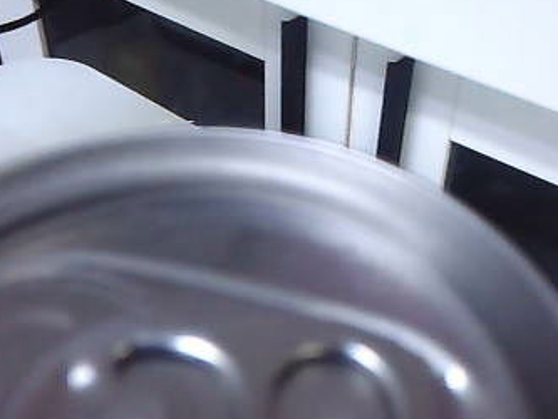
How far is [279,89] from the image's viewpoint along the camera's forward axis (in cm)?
51.0

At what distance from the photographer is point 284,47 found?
0.466 metres

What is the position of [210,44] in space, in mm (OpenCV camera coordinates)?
(-49, -117, 538)

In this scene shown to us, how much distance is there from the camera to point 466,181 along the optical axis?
446mm

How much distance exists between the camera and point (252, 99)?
0.538 meters

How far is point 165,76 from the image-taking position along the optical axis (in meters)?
0.593

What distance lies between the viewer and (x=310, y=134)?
1.678 ft

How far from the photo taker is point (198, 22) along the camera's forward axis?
532 mm

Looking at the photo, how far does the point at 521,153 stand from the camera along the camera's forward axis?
1.340 ft

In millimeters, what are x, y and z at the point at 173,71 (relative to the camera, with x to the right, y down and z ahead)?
(-81, -106, 583)

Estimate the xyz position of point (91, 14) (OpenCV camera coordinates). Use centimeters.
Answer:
(-15.1, -15.7, 61.7)

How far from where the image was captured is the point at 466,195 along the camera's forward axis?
17.78 inches
